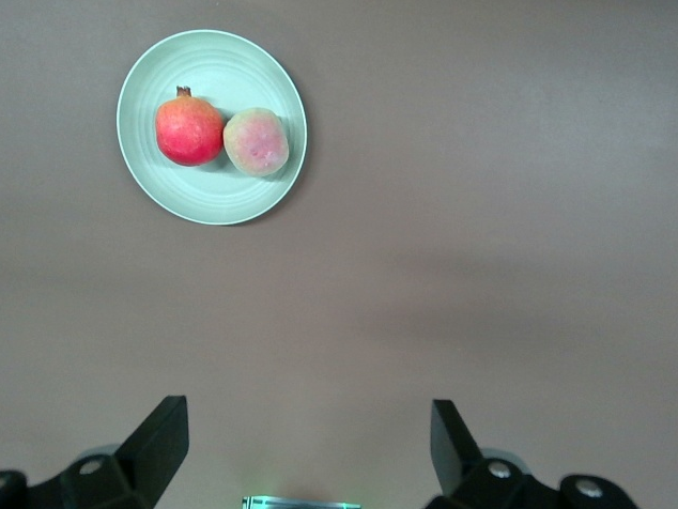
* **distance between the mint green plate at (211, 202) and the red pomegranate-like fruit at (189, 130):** 10.2 cm.
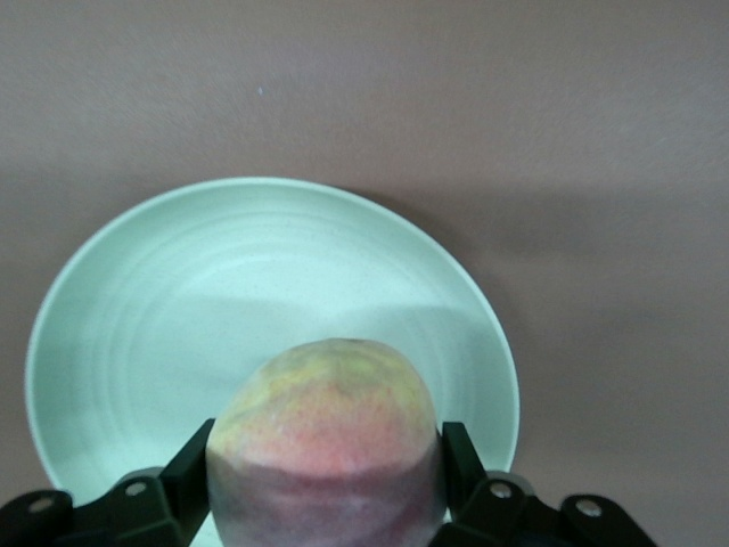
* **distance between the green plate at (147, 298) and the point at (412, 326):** 12.7 cm.
